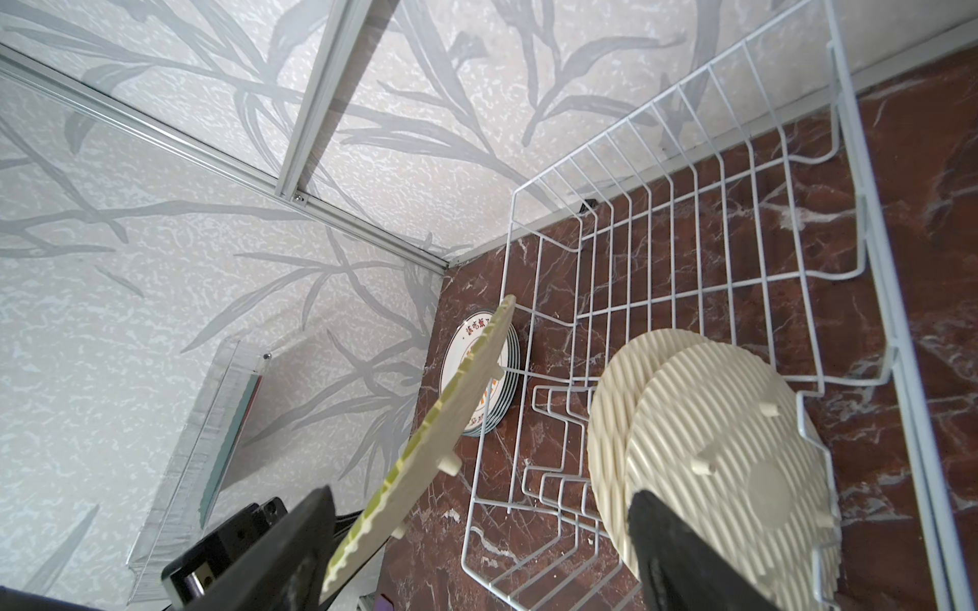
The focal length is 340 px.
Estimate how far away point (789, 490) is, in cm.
21.7
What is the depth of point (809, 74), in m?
0.338
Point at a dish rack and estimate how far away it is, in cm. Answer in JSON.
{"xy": [663, 192], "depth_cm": 43.7}
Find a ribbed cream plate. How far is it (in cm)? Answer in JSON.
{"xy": [721, 454], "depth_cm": 21.0}
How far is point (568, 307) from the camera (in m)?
0.509
